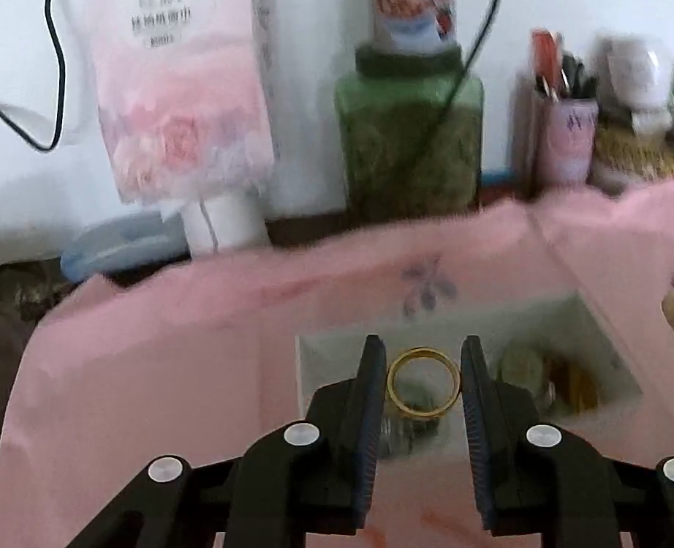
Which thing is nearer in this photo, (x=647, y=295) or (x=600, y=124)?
(x=647, y=295)

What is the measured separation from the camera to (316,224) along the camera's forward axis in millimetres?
452

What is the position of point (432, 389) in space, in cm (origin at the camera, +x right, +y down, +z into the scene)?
(5.8, 7.4, 27.4)

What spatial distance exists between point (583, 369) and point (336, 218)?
285mm

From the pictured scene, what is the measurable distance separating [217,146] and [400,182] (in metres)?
0.145

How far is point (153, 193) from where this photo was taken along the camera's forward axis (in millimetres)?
311

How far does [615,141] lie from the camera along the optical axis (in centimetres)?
35.1

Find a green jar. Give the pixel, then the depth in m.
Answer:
(411, 138), 0.324 m

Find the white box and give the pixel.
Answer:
(598, 347)

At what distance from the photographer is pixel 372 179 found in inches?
13.91

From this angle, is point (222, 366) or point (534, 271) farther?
point (534, 271)

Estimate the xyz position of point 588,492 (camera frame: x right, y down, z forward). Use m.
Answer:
(0.038, 0.037, 0.058)

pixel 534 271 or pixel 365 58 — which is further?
pixel 534 271

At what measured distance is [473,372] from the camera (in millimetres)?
102

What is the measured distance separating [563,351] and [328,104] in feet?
0.951

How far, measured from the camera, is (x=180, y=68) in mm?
270

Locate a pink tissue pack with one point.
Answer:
(181, 32)

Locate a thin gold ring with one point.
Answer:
[422,385]

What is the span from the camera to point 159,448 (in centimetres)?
26.3

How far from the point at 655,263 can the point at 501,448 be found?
1.168ft

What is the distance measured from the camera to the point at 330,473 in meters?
0.077
